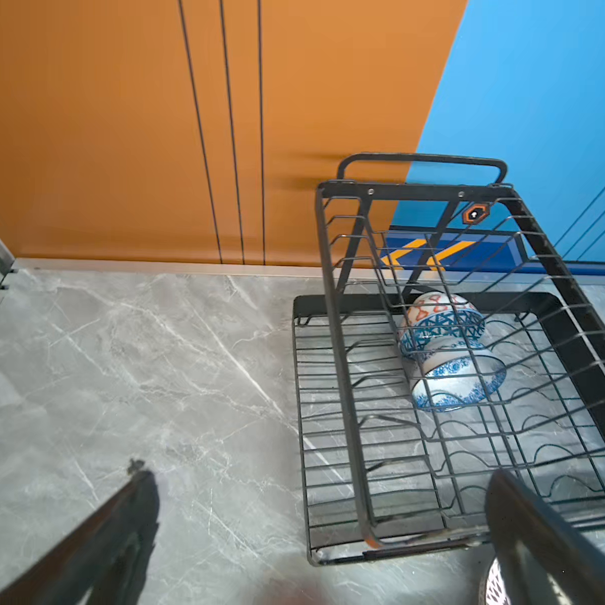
From the wrist camera view, how far is the blue geometric bowl at (439, 319) from the fingertips? -> 0.354 metres
